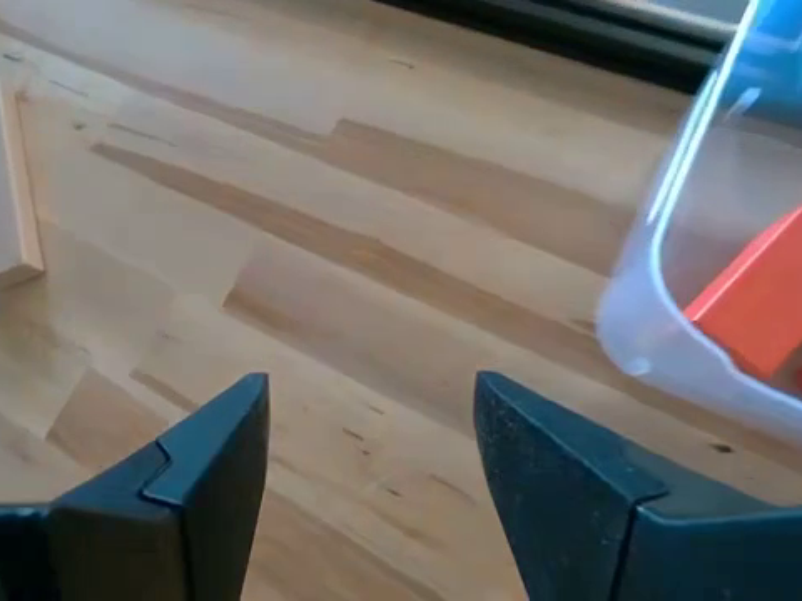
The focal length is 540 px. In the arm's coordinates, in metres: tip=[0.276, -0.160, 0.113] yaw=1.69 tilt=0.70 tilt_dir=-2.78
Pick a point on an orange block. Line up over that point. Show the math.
Orange block: at (781, 286)
Where the gripper would land: (412, 439)
Gap right in the image ≈ 0.133 m
Gap up in the image ≈ 0.048 m
Image right, in the arm's axes = (cos(yaw), sin(yaw)) = (cos(1.69), sin(1.69)) = (-0.119, 0.993)
Image up, in the arm's axes = (-sin(yaw), cos(yaw)) = (-0.993, -0.119)
Move = gap right · image right + gap up · image up = 0.133 · (-0.119, 0.993) + 0.048 · (-0.993, -0.119) = (-0.063, 0.126) m
Target = tip + move = (0.276, -0.160) + (-0.063, 0.126) = (0.213, -0.034) m
Distance to move = √((-0.063)² + 0.126²) = 0.141 m
Lined up before moving (within 0.02 m)? 0.141 ≥ 0.02, so no
